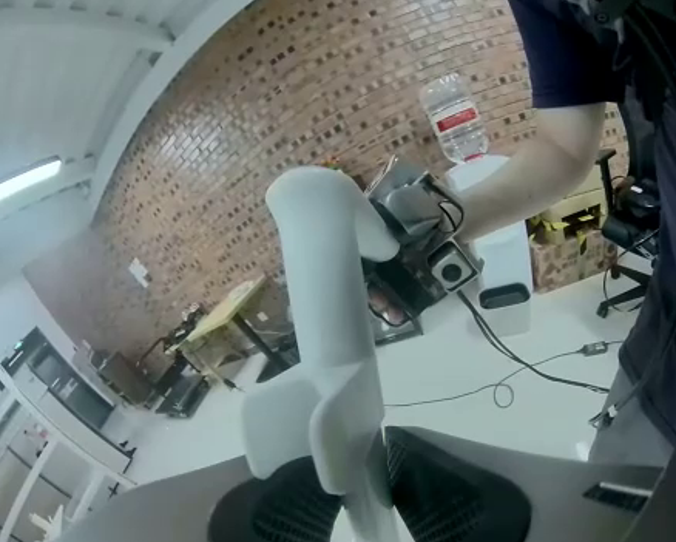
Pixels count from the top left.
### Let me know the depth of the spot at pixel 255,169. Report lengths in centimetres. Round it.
161 cm.

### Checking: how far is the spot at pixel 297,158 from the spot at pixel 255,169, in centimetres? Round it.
32 cm.

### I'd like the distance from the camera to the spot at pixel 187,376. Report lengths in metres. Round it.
2.59 m.

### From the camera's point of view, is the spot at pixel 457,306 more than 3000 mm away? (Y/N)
N.

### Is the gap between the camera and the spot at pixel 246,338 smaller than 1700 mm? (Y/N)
N.

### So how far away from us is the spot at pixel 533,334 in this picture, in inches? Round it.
38 in.

